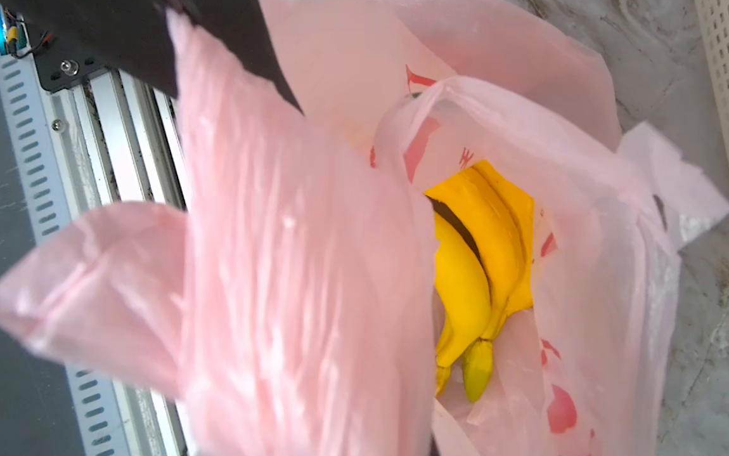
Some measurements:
Please determine whether the spot at pixel 12,408 is closer to the camera than the spot at pixel 699,320. Write 1 for yes and 0 for no. 0
closest to cam between the spot at pixel 165,23 and the spot at pixel 129,143? spot at pixel 165,23
Checking: how far is the spot at pixel 660,54 from my camera right now? (Unit: inches) Roughly is fine. Just the number. 12
Please compute the straight-line distance between the spot at pixel 7,183 and the spot at pixel 589,24. (Unit: inches) Roughly is fine. Just the number. 21
